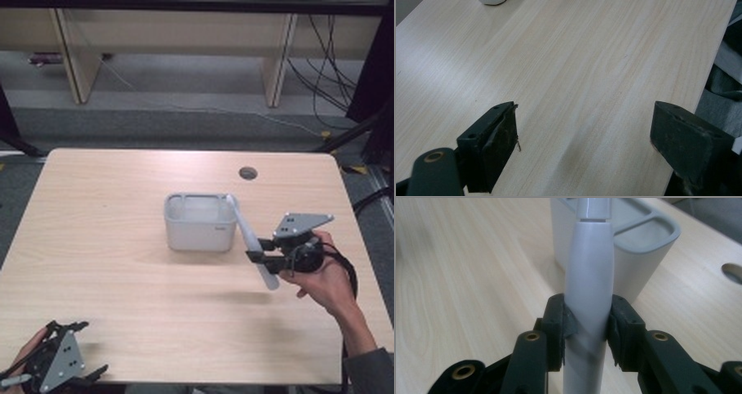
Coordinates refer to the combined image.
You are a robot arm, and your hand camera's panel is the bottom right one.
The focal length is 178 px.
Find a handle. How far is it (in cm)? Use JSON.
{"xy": [589, 292], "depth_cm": 8.4}
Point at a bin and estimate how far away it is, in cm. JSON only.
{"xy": [636, 250], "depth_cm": 14.8}
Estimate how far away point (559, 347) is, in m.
0.074
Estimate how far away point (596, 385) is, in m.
0.109
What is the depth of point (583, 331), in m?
0.090
